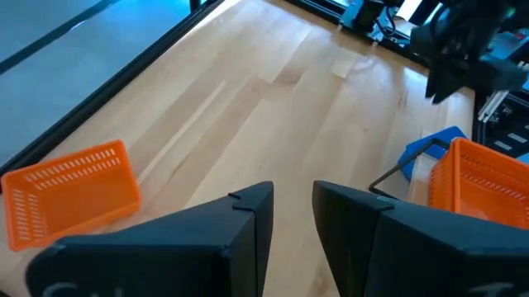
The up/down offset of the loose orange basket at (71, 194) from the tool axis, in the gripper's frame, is 6 inches down.
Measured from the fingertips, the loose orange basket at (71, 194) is 17 inches away.
